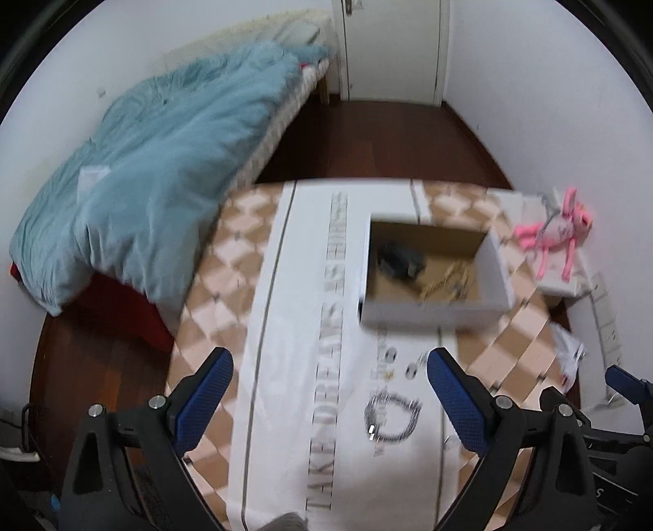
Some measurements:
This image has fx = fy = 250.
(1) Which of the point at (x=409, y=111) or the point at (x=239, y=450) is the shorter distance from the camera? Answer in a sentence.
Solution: The point at (x=239, y=450) is closer to the camera.
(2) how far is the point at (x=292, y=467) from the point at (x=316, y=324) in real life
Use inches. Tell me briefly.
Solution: Roughly 7.1 in in a straight line.
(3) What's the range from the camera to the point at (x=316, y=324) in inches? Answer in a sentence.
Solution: That's 12.3 in.
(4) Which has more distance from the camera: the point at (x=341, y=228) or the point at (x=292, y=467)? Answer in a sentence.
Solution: The farther one is the point at (x=341, y=228).
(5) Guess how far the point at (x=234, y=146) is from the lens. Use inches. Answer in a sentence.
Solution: The camera is 18.0 in from the point at (x=234, y=146).
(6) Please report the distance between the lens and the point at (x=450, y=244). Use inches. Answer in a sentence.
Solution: It's 12.7 in away.
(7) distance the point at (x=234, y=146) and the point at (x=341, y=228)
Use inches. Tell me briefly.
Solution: Just about 12.0 in.
